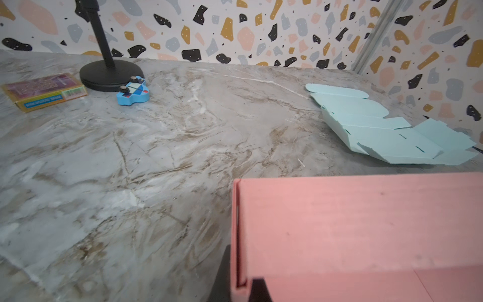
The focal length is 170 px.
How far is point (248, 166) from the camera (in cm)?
26.4
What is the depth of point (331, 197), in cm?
6.9
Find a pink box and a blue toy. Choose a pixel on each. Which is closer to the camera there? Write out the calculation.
Pink box: pixel (371, 238), depth ≈ 5.7 cm
Blue toy: pixel (133, 92), depth ≈ 31.3 cm
Comparison: 5.7 < 31.3
Closer to the camera: pink box
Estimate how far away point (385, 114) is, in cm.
44.7
